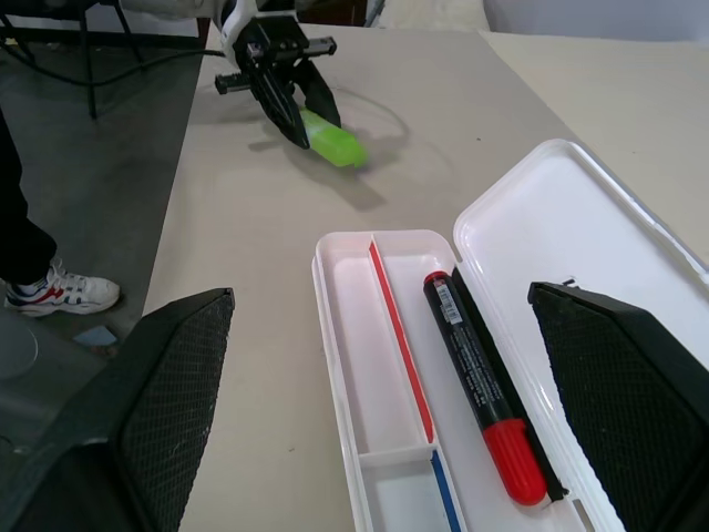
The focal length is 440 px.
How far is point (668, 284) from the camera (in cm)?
17.3
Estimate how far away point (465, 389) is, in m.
0.226
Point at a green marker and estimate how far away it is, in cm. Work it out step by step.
Position in the image: (330, 141)
Endpoints: (304, 128), (365, 162)
Apparent span = √((365 - 304)² + (162 - 128)²) = 70 px
Physical span ≈ 5.4 cm
Distance = focal length · physical span / apparent span = 440 · 5.4 / 70 = 33.9 cm
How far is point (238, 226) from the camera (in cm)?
29.4
